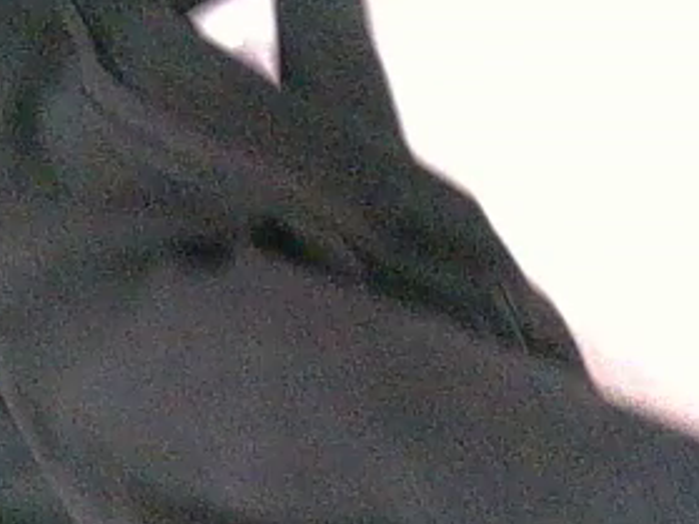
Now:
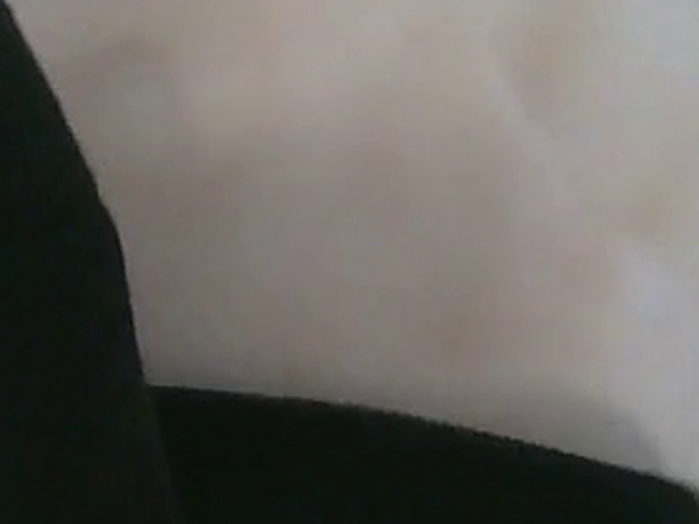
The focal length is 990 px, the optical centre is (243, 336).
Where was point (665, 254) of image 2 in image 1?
out of view
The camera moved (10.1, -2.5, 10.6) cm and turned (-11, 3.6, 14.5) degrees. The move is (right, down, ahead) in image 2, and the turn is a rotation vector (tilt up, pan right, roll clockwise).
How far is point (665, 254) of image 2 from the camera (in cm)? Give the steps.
In image 1: out of view, so can't triangulate
Depth by eye ≈ 9.2 cm
